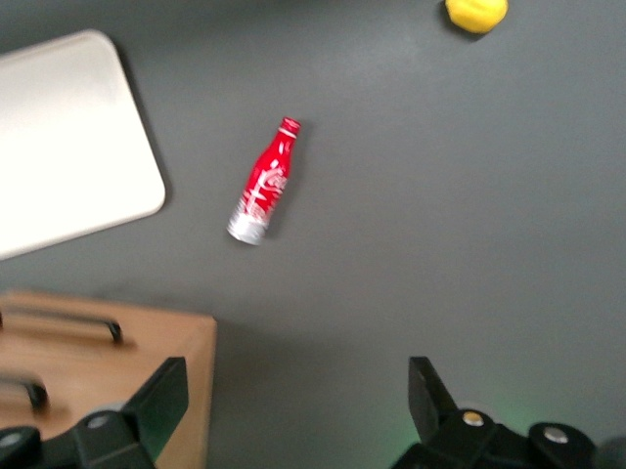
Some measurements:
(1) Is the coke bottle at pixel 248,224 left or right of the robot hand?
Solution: left
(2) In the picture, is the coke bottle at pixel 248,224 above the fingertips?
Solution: yes
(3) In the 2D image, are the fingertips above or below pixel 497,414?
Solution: above
